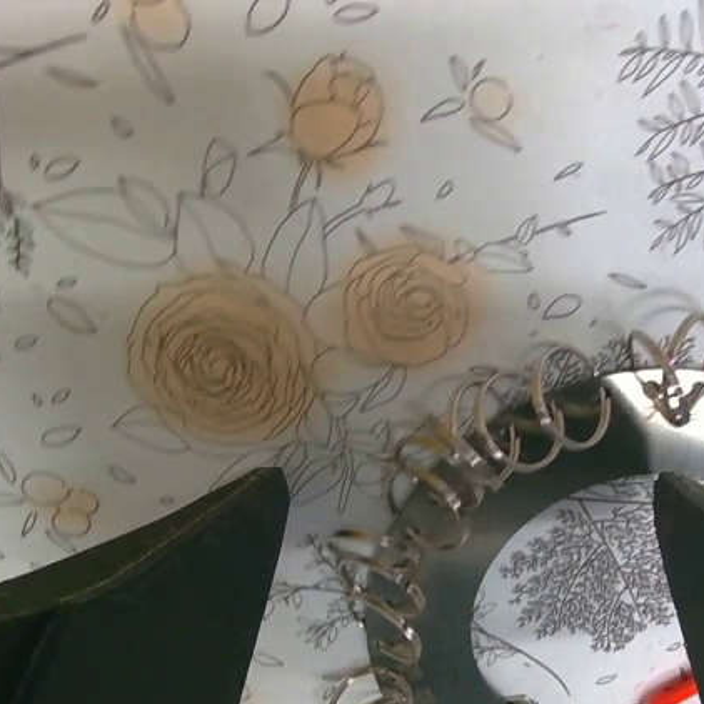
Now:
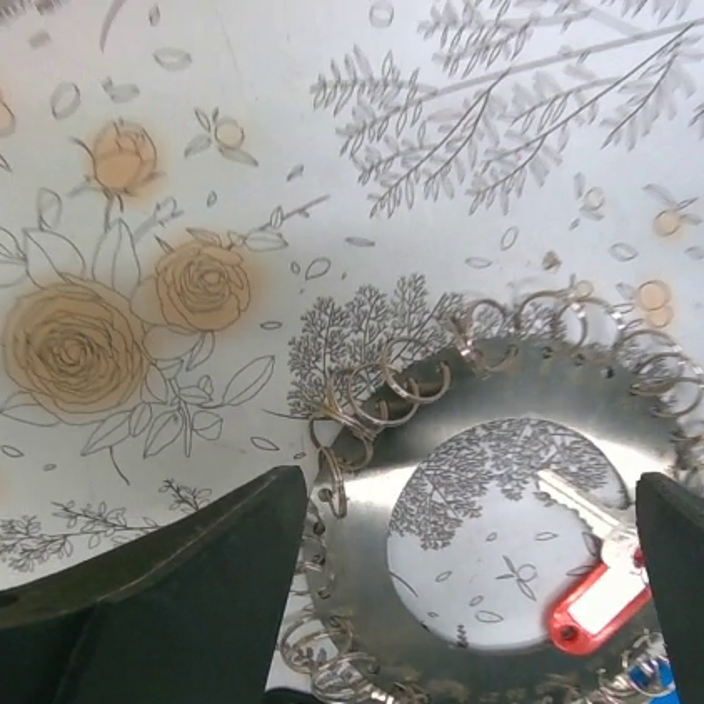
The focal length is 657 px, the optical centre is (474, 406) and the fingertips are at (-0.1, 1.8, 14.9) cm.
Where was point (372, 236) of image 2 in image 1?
[645, 275]
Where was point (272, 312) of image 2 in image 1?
[489, 355]
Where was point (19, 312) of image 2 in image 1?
[156, 304]
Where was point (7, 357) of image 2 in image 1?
[132, 360]
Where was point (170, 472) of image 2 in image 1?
[315, 527]
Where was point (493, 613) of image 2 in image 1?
[589, 696]
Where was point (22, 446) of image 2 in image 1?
[136, 470]
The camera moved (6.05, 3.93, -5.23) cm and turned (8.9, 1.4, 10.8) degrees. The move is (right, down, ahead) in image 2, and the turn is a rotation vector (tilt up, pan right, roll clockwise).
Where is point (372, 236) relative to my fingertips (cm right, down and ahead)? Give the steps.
In image 1: (645, 275)
Lens distortion: small
With the camera's turn undone = (645, 275) rotated by (-8.9, -1.4, -10.8) degrees = (607, 351)
Parallax in x = 607 − 372 = 235 px
Pixels from centre = 607 − 474 = 133 px
Depth = (focal length × move right − pixels from centre × move ahead) / parallax = (657 × 6.05 − 133 × (-5.23)) / 235 = (3974.85 − (-695.59)) / 235 = 4670.44 / 235 = 19.9 cm
Right of the camera = (x − centre x) × depth / focal length = (372 − 474) × 19.9 / 657 = -3.1 cm
Down from the camera = (y − centre y) × depth / focal length = (236 − 406) × 19.9 / 657 = -5.1 cm
Offset = (right, down, depth) − fingertips = (-3.1, -5.1, 19.9) − (-0.1, 1.8, 14.9) = (-3.0, -6.9, 5.0) cm
If I closed now, would that point be between the fingertips? no
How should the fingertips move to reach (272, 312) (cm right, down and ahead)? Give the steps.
In image 1: (489, 355)
Lens distortion: small
With the camera's turn undone = (489, 355) rotated by (-8.9, -1.4, -10.8) degrees = (473, 456)
Parallax in x = 473 − 272 = 201 px
Pixels from centre = 473 − 474 = -1 px
Depth = (focal length × move right − pixels from centre × move ahead) / parallax = (657 × 6.05 − (-1) × (-5.23)) / 201 = (3974.85 − 5.23) / 201 = 3969.62 / 201 = 19.7 cm
Right of the camera = (x − centre x) × depth / focal length = (272 − 474) × 19.7 / 657 = -6.1 cm
Down from the camera = (y − centre y) × depth / focal length = (312 − 406) × 19.7 / 657 = -2.8 cm
Offset = (right, down, depth) − fingertips = (-6.1, -2.8, 19.7) − (-0.1, 1.8, 14.9) = (-6.0, -4.6, 4.8) cm
If I closed now, would that point be between the fingertips? no
